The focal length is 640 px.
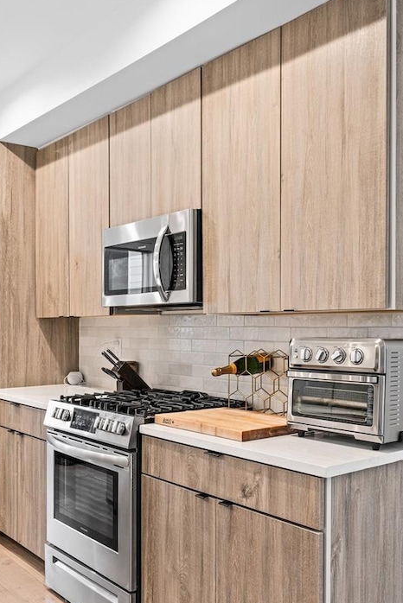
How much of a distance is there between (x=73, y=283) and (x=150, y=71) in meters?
1.35

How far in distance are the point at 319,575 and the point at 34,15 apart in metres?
2.73

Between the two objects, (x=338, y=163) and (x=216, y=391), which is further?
(x=216, y=391)

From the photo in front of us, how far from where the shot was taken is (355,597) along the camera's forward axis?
1.87 metres

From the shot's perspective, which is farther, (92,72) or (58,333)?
(58,333)

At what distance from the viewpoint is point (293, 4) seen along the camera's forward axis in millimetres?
2283

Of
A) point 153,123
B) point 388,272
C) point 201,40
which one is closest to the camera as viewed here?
point 388,272

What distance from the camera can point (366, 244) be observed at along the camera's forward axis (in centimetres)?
209

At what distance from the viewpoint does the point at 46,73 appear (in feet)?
11.7

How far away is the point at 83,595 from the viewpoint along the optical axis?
277cm

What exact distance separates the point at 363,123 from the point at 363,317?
2.52 ft

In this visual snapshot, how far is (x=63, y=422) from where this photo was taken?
3.00m

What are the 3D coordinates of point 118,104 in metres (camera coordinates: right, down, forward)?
(-0.42, -1.00, 3.35)

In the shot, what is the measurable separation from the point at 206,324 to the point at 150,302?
0.39m

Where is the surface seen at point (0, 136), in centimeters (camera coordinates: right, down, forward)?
(-123, -100, 403)

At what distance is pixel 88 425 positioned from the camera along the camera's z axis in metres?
2.80

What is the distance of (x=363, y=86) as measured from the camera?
83.2 inches

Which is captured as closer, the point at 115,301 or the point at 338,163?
the point at 338,163

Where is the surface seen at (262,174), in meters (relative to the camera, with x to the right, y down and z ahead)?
(0.23, -0.48, 2.48)

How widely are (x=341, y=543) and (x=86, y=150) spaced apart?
8.58ft

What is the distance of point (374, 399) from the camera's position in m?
2.02

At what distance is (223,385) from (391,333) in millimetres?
1014

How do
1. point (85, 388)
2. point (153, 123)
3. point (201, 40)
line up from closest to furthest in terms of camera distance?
point (201, 40)
point (153, 123)
point (85, 388)
